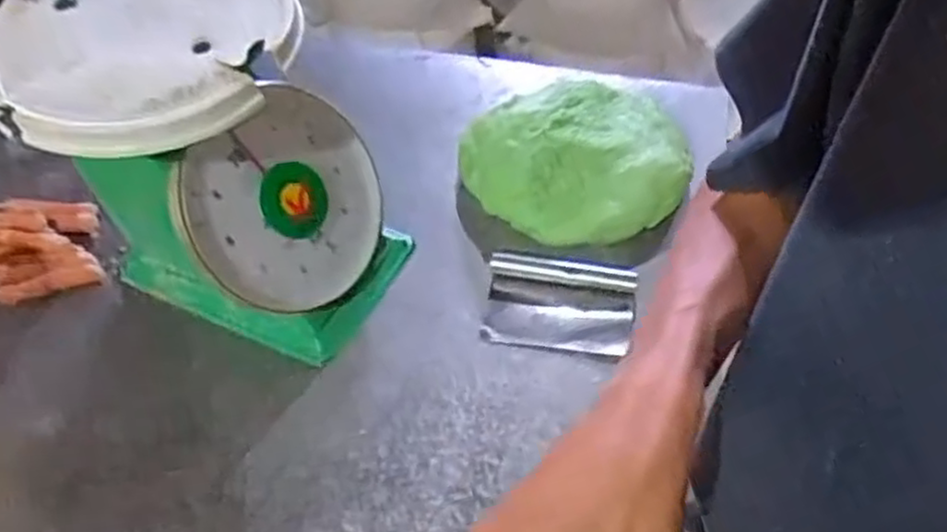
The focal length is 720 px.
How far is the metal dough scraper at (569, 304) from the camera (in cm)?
73.2
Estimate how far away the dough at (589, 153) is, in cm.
80.9
